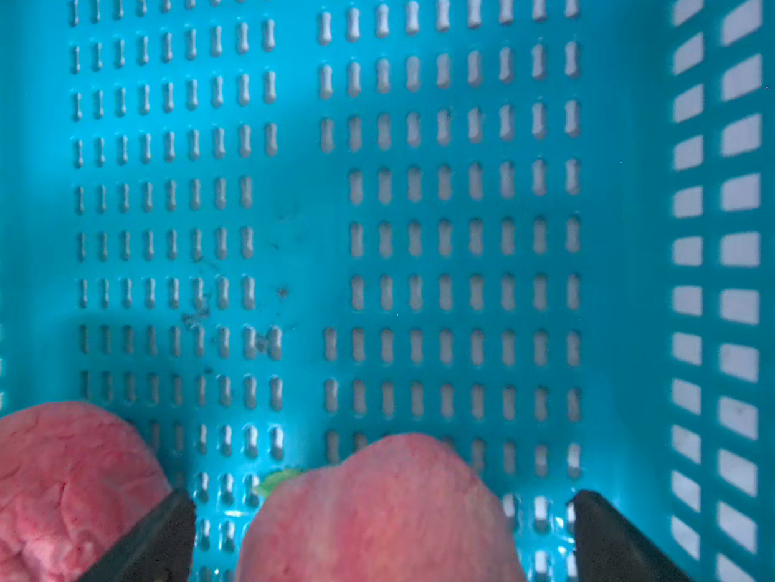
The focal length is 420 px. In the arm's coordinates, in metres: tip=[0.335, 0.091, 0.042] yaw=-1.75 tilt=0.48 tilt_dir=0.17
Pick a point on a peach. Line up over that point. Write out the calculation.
Peach: at (384, 552)
Going straight down, the gripper lands at: (380, 515)
Offset right in the image ≈ 0.003 m
Offset up in the image ≈ 0.001 m
Image right, in the arm's axes = (cos(yaw), sin(yaw)) = (cos(-1.75), sin(-1.75)) = (-0.178, -0.984)
Image up, in the arm's axes = (-sin(yaw), cos(yaw)) = (0.984, -0.178)
Move = offset right × image right + offset up × image up = 0.003 × (-0.178, -0.984) + 0.001 × (0.984, -0.178) = (0.000, -0.003) m
Target = tip + move = (0.335, 0.091) + (0.000, -0.003) = (0.335, 0.088) m
Distance to move = √(0.000² + (-0.003)²) = 0.003 m
Already lined up (within 0.02 m)? 0.003 < 0.02, so yes
